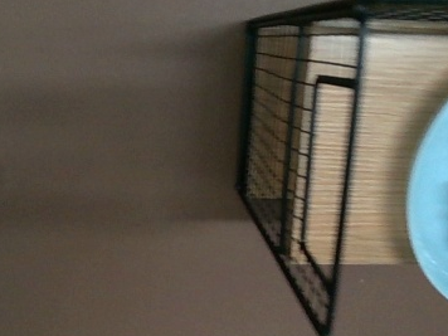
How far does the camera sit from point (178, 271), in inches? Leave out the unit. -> 19.2
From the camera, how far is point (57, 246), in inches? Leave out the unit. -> 18.2
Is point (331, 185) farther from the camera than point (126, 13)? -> nope
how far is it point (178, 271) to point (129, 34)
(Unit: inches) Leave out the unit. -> 9.1
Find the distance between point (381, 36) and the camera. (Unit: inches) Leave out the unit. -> 11.4
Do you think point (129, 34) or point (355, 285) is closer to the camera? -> point (129, 34)
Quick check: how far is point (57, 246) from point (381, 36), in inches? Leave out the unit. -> 13.4
